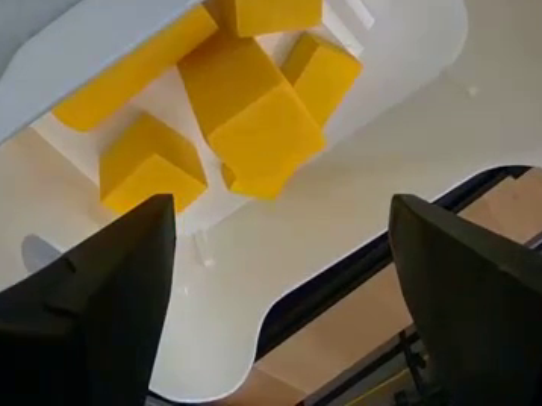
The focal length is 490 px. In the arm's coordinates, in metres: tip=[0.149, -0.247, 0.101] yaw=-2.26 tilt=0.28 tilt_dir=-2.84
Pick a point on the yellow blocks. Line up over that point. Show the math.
Yellow blocks: pixel (249, 102)
Where the gripper would land: (225, 109)
Gap right in the image ~ 0.007 m
Gap up in the image ~ 0.003 m
Image right, in the arm's axes = (cos(yaw), sin(yaw)) = (cos(-2.26), sin(-2.26)) = (-0.636, -0.772)
Image up, in the arm's axes = (-sin(yaw), cos(yaw)) = (0.772, -0.636)
Move = gap right * image right + gap up * image up = 0.007 * (-0.636, -0.772) + 0.003 * (0.772, -0.636) = (-0.002, -0.007) m
New position = tip + move = (0.149, -0.247) + (-0.002, -0.007) = (0.147, -0.254) m
Length of the move = sqrt((-0.002)**2 + (-0.007)**2) = 0.007 m
Lined up already (within 0.02 m)? 0.007 < 0.02, so yes
